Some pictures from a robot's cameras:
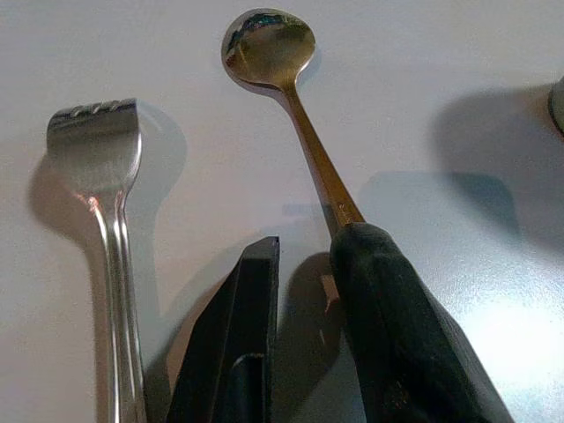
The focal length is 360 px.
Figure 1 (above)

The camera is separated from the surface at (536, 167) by 0.131 m.
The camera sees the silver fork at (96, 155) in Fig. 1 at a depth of 0.114 m.
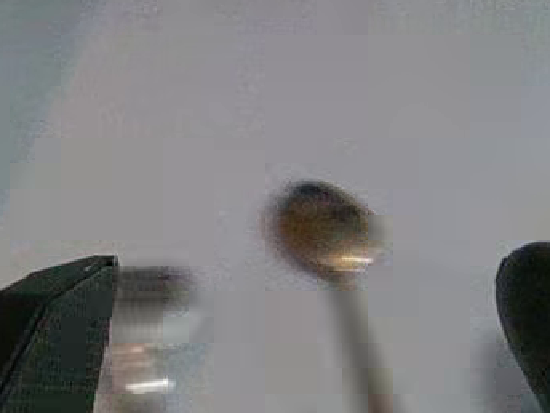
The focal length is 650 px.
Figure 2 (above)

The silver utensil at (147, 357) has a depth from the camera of 0.199 m.
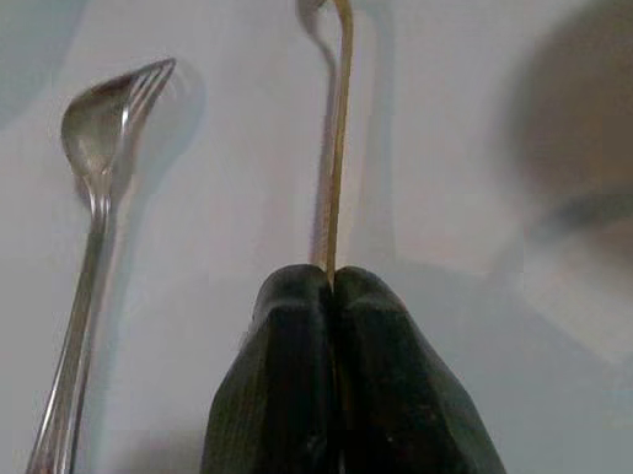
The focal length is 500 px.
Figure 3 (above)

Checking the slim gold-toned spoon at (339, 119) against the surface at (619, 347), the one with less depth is the surface at (619, 347).
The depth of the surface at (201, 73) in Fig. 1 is 0.156 m.
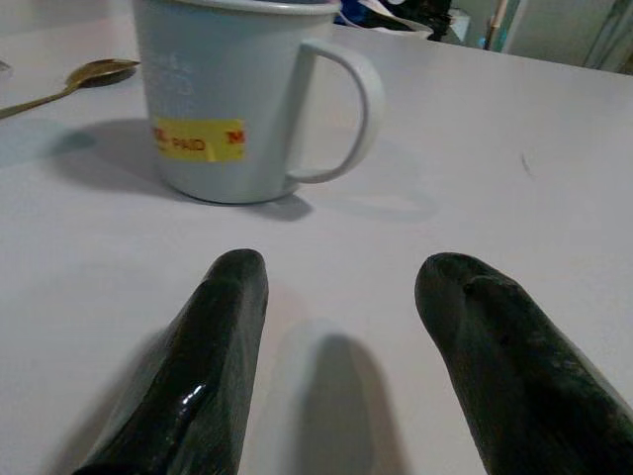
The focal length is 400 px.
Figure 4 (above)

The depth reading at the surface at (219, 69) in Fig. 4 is 0.138 m.
